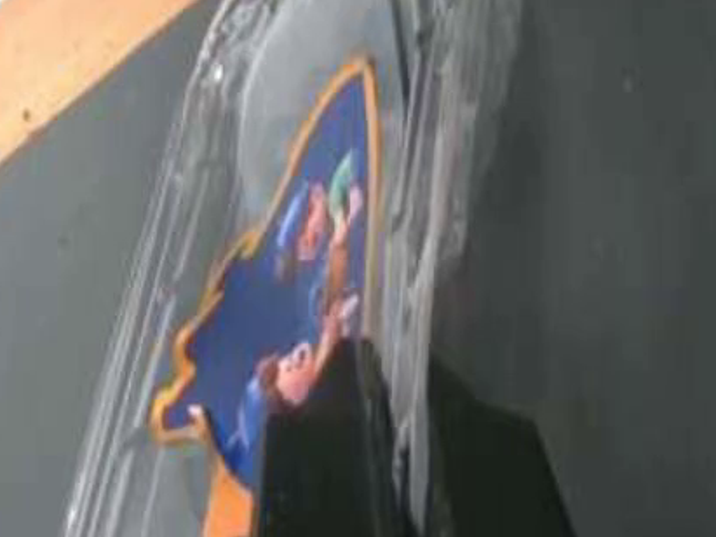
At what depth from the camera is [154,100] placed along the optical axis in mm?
357

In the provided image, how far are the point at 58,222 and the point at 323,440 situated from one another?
268mm

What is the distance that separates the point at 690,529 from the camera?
0.446ft

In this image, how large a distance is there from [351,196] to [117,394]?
5.03 inches

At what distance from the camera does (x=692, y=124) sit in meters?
0.181

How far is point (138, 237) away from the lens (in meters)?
0.296

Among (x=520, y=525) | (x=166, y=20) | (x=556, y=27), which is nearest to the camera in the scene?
(x=520, y=525)

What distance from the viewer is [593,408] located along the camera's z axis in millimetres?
158

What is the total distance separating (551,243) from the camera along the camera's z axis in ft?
0.609

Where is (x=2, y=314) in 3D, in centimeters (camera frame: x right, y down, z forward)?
(-14.4, 1.4, 33.2)

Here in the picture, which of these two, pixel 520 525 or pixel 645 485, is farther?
pixel 645 485

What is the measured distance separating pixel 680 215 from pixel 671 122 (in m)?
0.021

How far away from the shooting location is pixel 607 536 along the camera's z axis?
143 millimetres

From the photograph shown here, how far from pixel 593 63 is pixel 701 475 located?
0.305 feet

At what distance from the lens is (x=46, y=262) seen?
13.17 inches

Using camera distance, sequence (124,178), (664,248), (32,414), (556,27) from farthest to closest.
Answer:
(124,178)
(32,414)
(556,27)
(664,248)

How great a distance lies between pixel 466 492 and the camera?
0.106m

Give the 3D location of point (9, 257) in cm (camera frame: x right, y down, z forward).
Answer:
(-15.2, -0.4, 36.1)

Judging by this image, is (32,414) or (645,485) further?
(32,414)

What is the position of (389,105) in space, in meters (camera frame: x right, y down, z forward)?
(0.005, -0.021, 0.150)

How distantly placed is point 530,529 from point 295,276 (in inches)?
2.55

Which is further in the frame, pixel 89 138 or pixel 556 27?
pixel 89 138

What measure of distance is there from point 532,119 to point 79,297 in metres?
0.174
